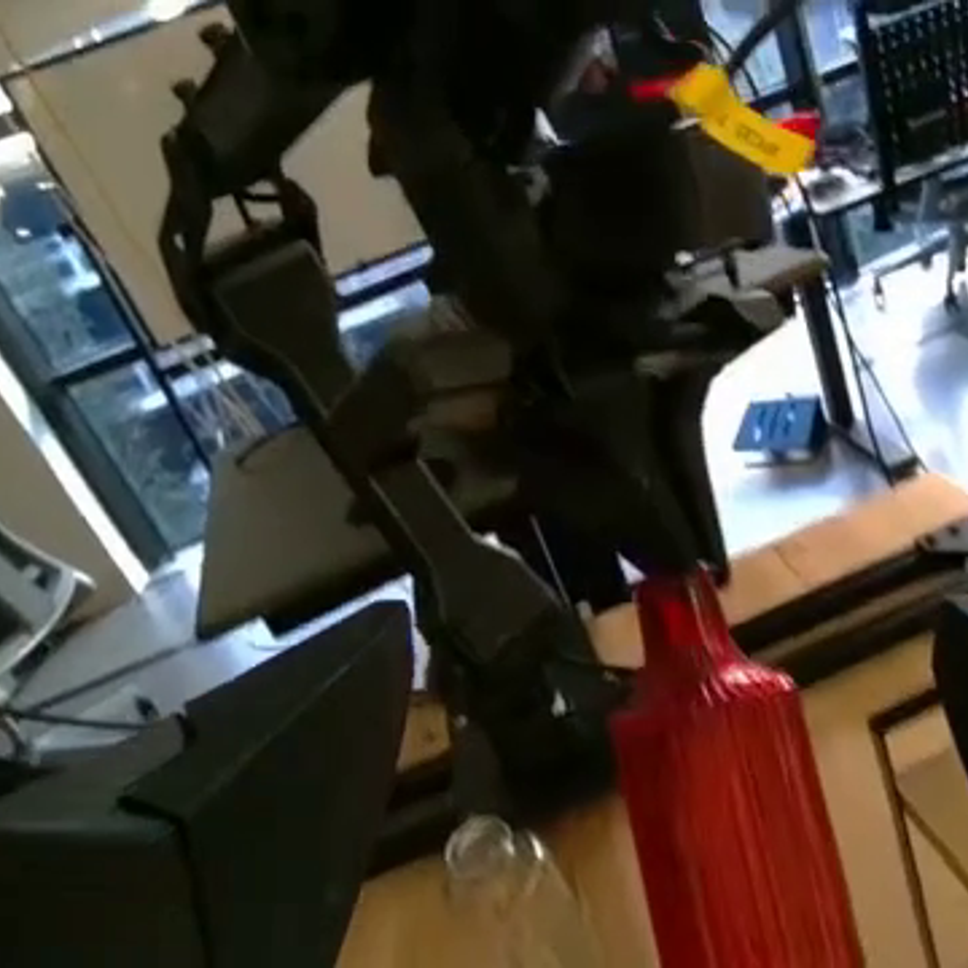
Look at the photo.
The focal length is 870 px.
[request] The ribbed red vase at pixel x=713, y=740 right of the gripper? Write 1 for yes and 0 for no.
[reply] 1
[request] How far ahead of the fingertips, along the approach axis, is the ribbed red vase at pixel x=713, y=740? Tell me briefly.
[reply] Looks like 111mm.
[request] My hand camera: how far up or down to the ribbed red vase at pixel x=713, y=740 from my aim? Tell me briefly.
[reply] 101mm down relative to the gripper axis.
